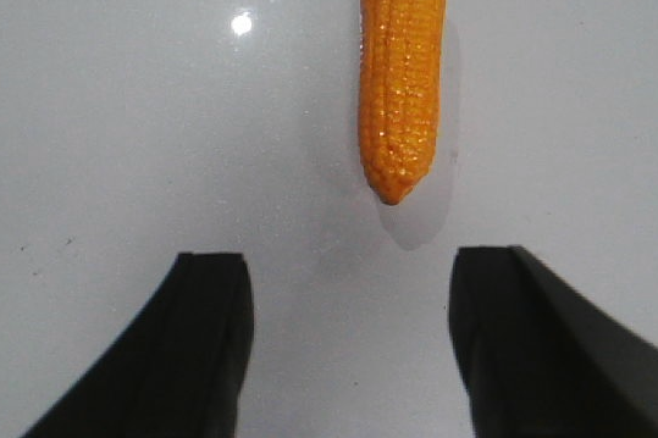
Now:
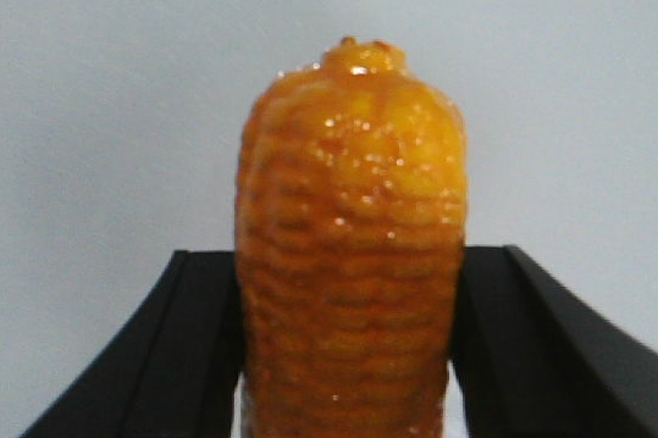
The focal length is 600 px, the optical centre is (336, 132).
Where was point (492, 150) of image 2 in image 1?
out of view
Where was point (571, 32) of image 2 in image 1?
out of view
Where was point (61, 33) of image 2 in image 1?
out of view
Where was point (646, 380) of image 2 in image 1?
on the gripper
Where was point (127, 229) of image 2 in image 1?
out of view
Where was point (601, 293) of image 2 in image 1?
out of view
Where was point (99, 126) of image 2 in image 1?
out of view
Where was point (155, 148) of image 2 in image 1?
out of view
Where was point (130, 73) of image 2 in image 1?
out of view
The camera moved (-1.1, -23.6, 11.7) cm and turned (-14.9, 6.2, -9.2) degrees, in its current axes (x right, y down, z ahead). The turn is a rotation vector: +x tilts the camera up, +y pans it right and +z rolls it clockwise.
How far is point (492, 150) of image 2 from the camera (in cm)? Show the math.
Same point in image 1: out of view, so can't triangulate
Depth by eye: about 20.9 cm
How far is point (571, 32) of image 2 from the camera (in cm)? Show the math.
Same point in image 1: out of view, so can't triangulate
Depth by eye: about 21.6 cm
